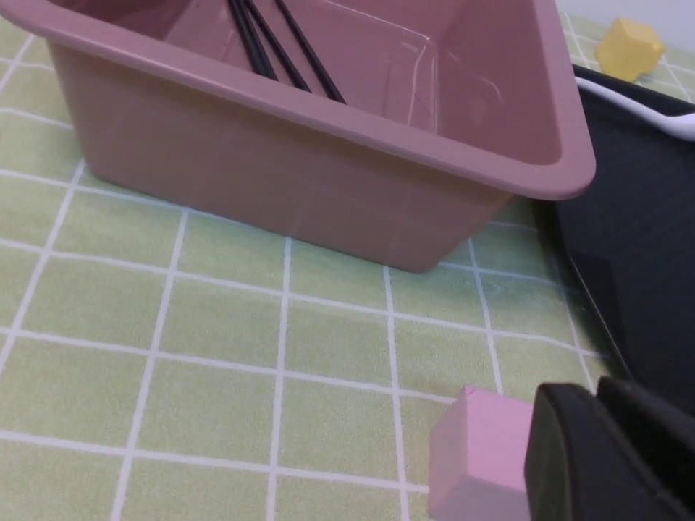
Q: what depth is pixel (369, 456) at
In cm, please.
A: 23.9 cm
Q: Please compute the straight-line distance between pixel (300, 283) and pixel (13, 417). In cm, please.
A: 12.2 cm
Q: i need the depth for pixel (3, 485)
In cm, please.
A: 19.4 cm
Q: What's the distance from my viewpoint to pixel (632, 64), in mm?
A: 537 mm
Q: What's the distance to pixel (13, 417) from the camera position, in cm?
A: 20.8 cm
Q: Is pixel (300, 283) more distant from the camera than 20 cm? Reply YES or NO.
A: YES
